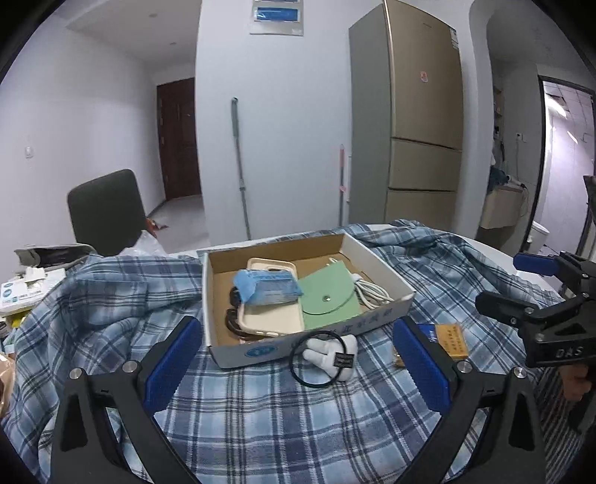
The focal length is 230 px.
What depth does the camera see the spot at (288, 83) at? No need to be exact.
109 cm
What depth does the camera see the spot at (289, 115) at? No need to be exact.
118 cm
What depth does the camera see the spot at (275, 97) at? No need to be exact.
111 cm
